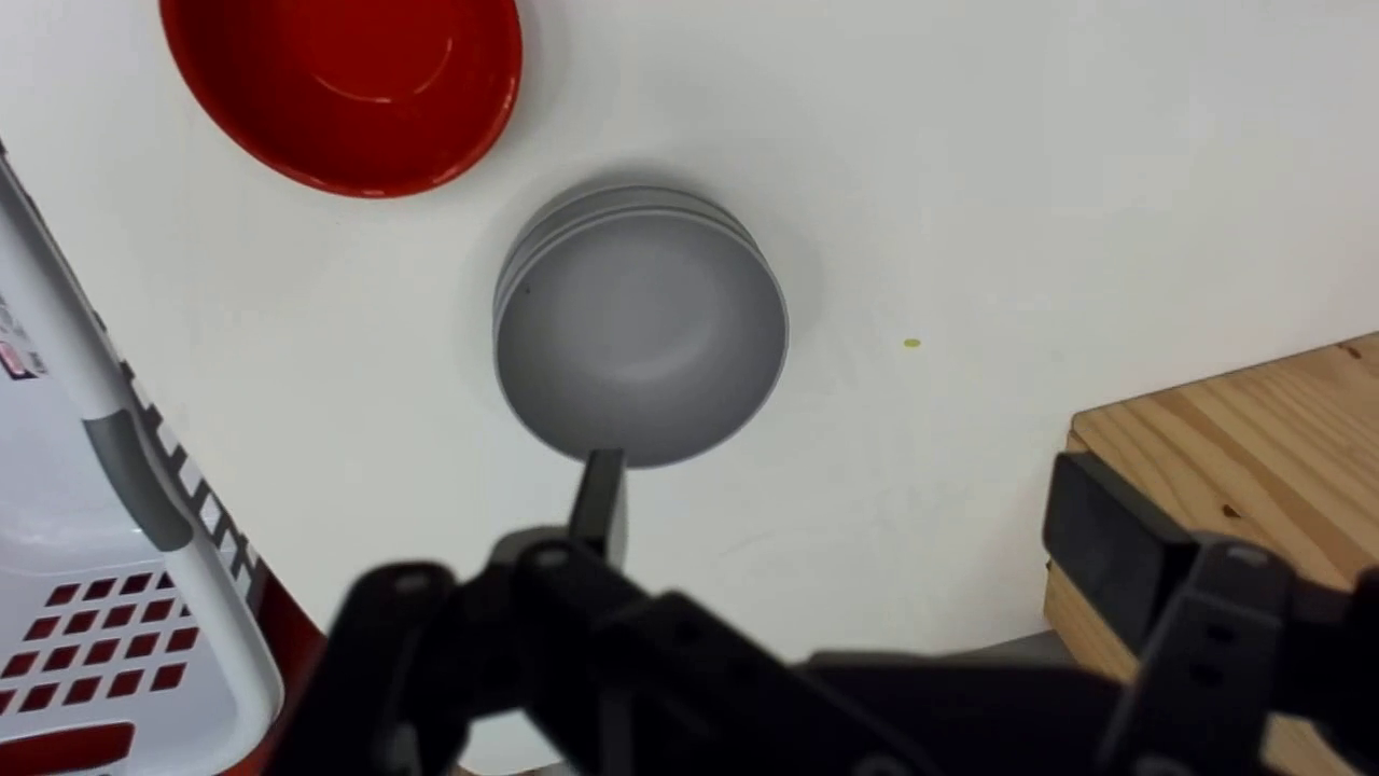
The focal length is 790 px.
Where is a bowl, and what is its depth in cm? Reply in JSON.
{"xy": [357, 87], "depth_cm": 44.5}
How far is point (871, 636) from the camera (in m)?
0.869
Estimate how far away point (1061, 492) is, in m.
0.156
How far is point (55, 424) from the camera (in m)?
0.793
